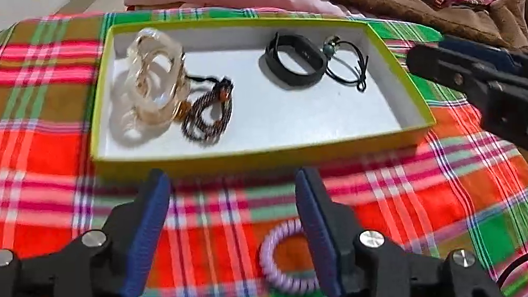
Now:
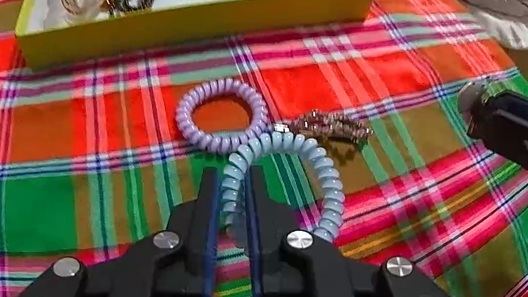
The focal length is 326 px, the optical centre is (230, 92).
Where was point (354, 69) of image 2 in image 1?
[406, 204]
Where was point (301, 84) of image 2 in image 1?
[362, 221]
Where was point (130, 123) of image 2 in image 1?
[215, 259]
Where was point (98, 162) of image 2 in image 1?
[187, 296]
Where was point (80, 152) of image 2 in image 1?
[167, 284]
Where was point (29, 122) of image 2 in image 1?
hidden
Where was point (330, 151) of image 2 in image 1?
hidden
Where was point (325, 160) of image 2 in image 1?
out of view
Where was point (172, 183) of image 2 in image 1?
out of view
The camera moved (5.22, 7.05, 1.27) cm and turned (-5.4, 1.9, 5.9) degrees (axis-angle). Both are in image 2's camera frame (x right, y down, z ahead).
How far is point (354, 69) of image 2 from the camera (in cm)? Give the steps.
Match in image 1: (406, 204)
Lens distortion: too large to triangulate
Estimated depth ≈ 22.2 cm
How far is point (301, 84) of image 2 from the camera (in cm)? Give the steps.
Match in image 1: (362, 221)
Lens distortion: too large to triangulate
Estimated depth ≈ 20.9 cm
